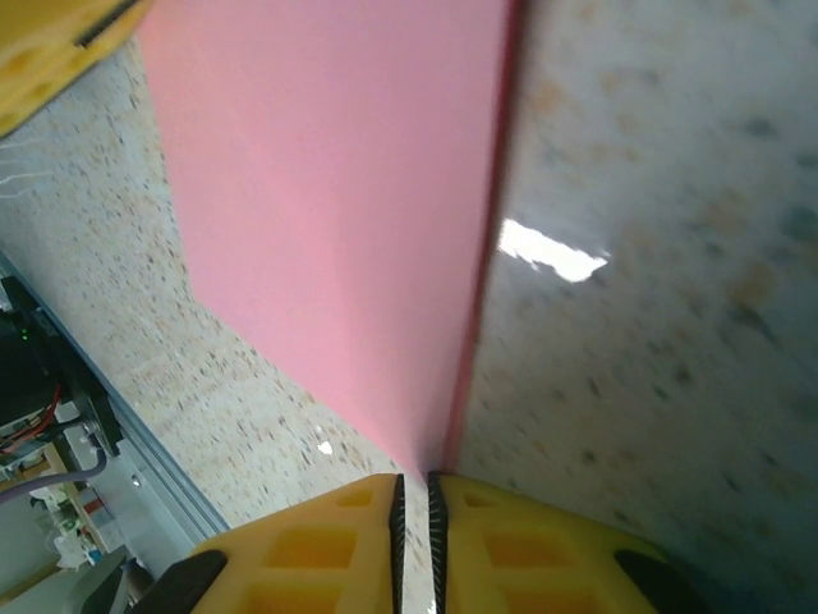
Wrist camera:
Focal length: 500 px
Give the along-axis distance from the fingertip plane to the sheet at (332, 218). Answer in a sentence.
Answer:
The forward distance from the fingertips along the tool axis to the sheet at (332, 218) is 13 millimeters.
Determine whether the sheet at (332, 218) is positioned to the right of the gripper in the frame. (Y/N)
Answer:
N
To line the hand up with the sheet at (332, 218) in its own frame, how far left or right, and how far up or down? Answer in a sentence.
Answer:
In the gripper's own frame, pointing the fingers straight at the sheet at (332, 218) calls for a shift of 14 millimeters to the left and 50 millimeters up.
